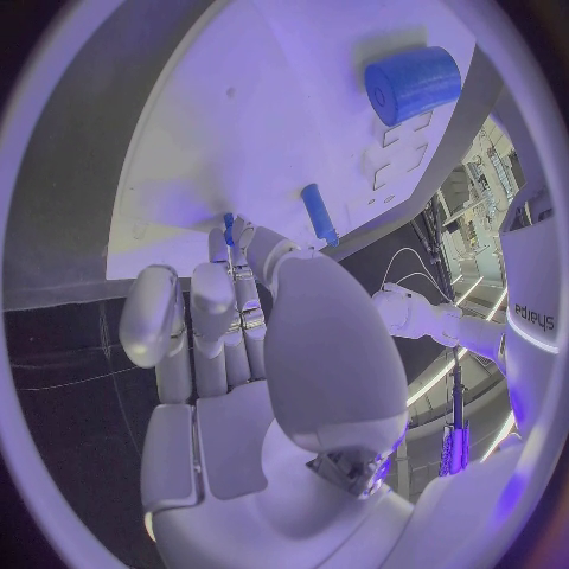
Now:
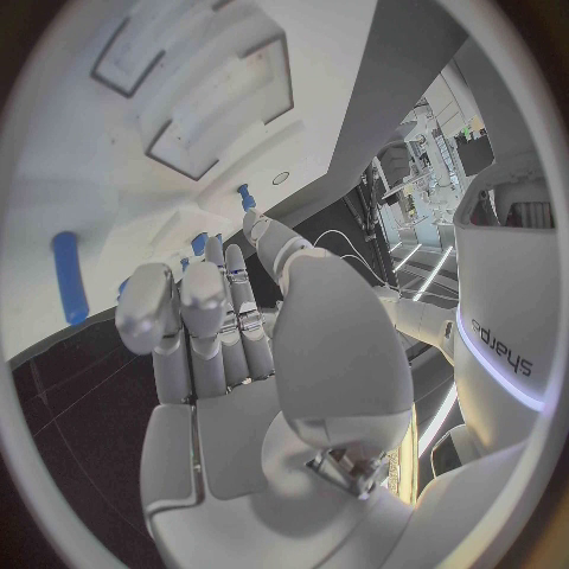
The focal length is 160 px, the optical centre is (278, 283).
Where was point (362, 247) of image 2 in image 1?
[429, 267]
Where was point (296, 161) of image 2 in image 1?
[398, 188]
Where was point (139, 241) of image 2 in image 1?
[305, 218]
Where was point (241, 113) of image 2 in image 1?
[402, 163]
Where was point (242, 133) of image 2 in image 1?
[398, 172]
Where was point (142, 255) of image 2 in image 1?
[295, 232]
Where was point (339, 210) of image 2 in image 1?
[407, 233]
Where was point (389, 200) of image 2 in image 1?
[450, 228]
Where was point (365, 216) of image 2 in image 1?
[431, 239]
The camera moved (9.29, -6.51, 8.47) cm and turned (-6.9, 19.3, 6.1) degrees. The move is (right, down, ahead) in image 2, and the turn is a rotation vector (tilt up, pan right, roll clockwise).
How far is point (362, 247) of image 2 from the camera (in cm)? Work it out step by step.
In image 1: (429, 267)
Lens distortion: too large to triangulate
Depth by eye ≈ 66.6 cm
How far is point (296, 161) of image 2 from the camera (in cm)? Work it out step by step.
In image 1: (398, 188)
Lens distortion: too large to triangulate
Depth by eye ≈ 16.8 cm
